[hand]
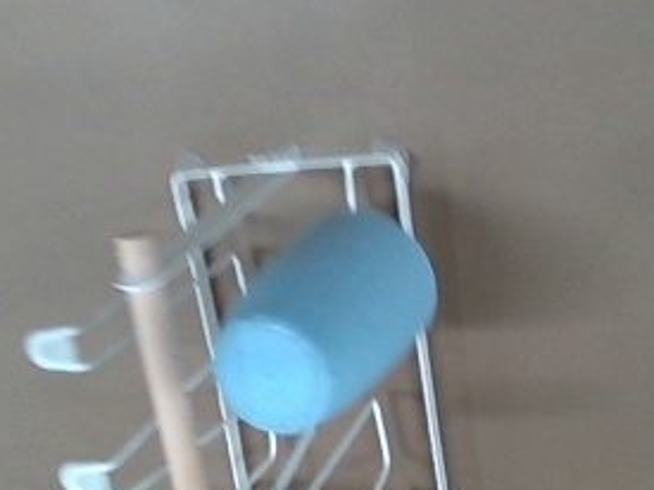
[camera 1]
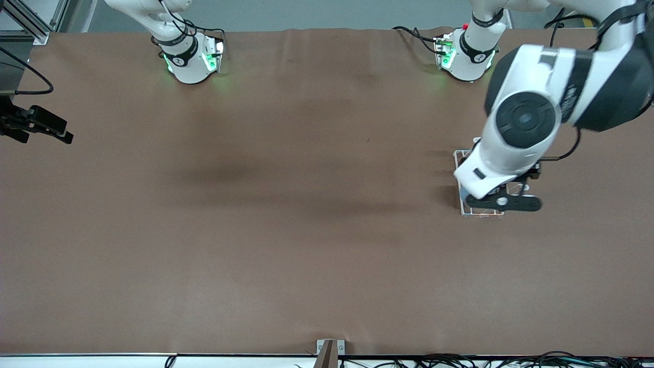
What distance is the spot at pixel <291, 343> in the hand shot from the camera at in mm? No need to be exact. 354
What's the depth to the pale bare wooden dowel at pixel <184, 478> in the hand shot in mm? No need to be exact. 376
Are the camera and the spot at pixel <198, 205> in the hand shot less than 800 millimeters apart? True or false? True
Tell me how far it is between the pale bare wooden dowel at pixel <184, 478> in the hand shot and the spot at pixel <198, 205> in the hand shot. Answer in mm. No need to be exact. 197
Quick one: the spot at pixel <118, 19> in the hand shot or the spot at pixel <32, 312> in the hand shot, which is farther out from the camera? spot at pixel <32, 312> in the hand shot
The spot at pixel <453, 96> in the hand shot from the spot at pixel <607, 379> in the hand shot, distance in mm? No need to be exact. 173
